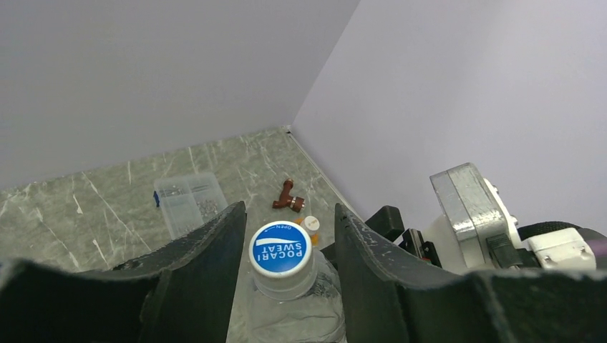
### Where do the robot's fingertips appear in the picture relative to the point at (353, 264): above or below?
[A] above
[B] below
A

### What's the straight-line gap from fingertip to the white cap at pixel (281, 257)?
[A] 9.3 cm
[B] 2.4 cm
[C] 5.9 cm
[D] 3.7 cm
B

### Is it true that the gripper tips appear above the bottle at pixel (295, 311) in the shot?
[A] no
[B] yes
B

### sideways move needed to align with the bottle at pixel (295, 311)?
0.3 cm to the right.

